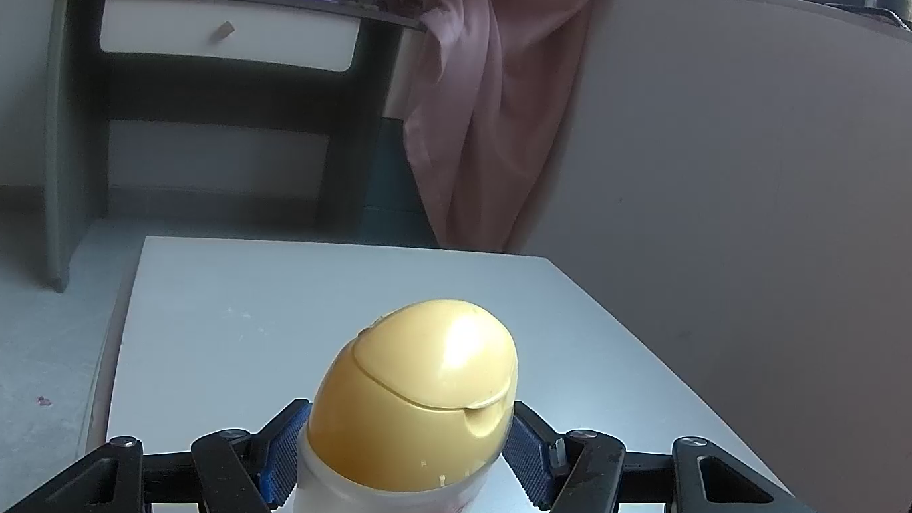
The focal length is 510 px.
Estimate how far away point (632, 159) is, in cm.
92.2
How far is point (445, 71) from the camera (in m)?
0.995
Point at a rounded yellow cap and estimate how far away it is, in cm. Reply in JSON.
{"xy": [414, 402], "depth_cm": 10.0}
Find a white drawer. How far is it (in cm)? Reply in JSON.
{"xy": [136, 23], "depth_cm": 78.8}
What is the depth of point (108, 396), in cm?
23.6
